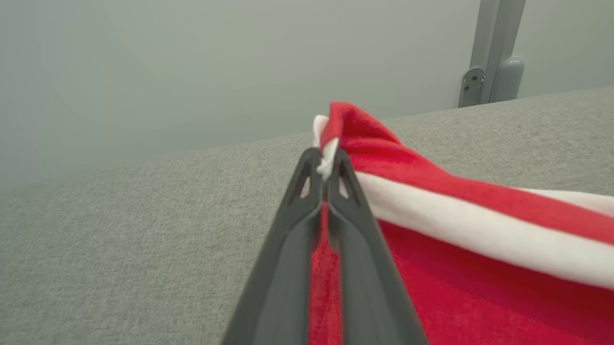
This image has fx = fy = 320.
By my estimate, the spot at pixel (280, 153) is 0.248 meters from the camera.
The straight-line distance between the grey metal post at (496, 16) and the spot at pixel (233, 72) is 0.413 meters.
The distance from the camera to the grey metal post at (496, 16) is 0.451 meters.
The distance between the lens and the spot at pixel (425, 11) is 0.435 meters.
Taking depth into account, the spot at pixel (192, 255) and the spot at pixel (280, 153) are 0.100 meters apart.
Given the spot at pixel (210, 253) and the spot at pixel (233, 72), the farther one from the lens is the spot at pixel (233, 72).
The spot at pixel (273, 198) and the spot at pixel (212, 161) sit about 0.074 meters from each other.
